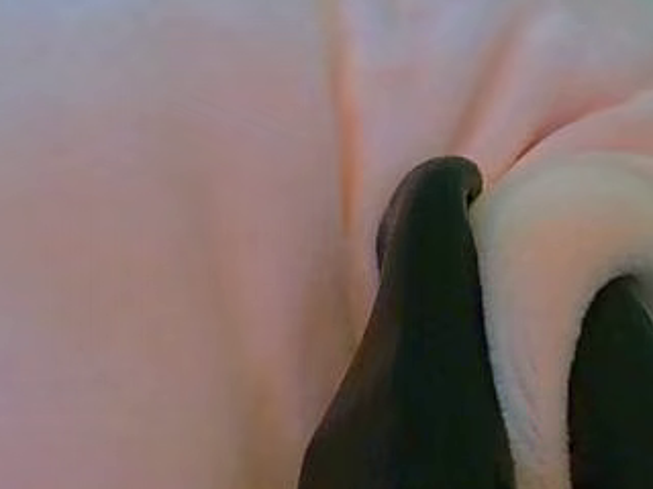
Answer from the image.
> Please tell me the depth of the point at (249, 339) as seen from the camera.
Depth: 8.5 cm.
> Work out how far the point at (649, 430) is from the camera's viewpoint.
Looks like 6.0 cm.
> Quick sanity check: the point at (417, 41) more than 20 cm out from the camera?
no
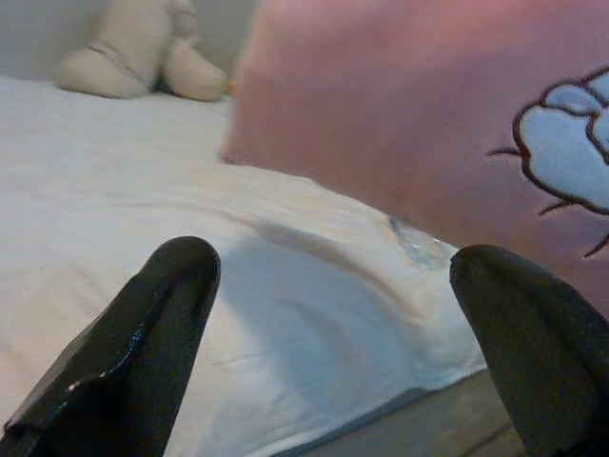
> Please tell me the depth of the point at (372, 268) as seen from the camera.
Depth: 53.6 cm.
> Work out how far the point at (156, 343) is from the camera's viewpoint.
Looks like 6.6 cm.
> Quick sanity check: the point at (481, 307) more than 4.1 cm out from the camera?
yes
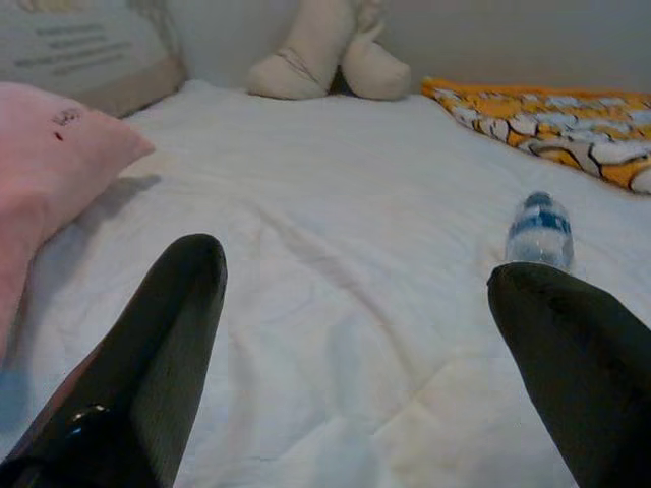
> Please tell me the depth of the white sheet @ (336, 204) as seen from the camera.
Depth: 55.1 cm.
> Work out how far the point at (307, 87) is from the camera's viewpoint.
Looks like 115.0 cm.
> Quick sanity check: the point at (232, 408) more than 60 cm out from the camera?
no
